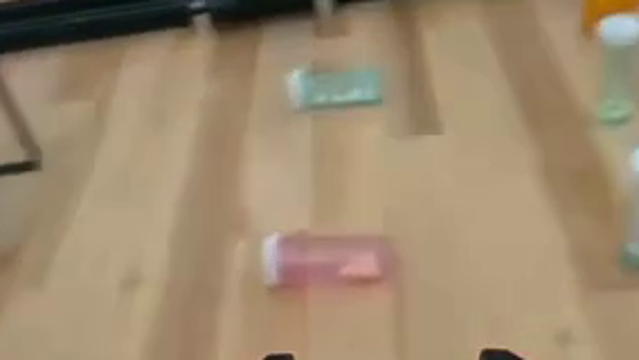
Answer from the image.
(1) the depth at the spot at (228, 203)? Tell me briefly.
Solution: 45.2 centimetres or so.
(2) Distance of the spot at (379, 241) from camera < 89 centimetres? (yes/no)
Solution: yes
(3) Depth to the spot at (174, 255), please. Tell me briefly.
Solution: Close to 41.9 centimetres.
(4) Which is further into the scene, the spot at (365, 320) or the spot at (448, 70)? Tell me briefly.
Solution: The spot at (448, 70) is further away.
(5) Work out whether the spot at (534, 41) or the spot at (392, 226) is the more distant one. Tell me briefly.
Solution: The spot at (534, 41) sits farther back.
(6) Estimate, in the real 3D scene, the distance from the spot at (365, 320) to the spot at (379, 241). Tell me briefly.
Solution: Approximately 4.8 centimetres.
